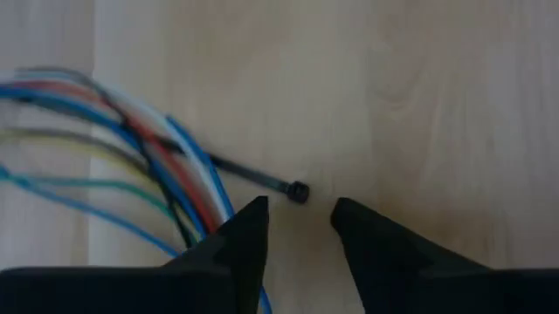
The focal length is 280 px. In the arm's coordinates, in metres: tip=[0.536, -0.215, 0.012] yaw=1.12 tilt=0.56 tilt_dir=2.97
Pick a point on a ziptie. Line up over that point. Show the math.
Ziptie: pixel (254, 178)
Where the gripper would land: (307, 208)
Offset right in the picture ≈ -0.020 m
Offset up in the picture ≈ 0.012 m
Picture right, in the arm's axes = (cos(yaw), sin(yaw)) = (cos(1.12), sin(1.12)) = (0.436, 0.900)
Picture up, in the arm's axes = (-sin(yaw), cos(yaw)) = (-0.900, 0.436)
Move = offset right × picture right + offset up × picture up = -0.020 × (0.436, 0.900) + 0.012 × (-0.900, 0.436) = (-0.020, -0.013) m
Goal = tip + move = (0.536, -0.215) + (-0.020, -0.013) = (0.516, -0.228) m
Distance to move = √((-0.020)² + (-0.013)²) = 0.024 m
Lined up before the move (within 0.02 m)? 0.024 ≥ 0.02, so no
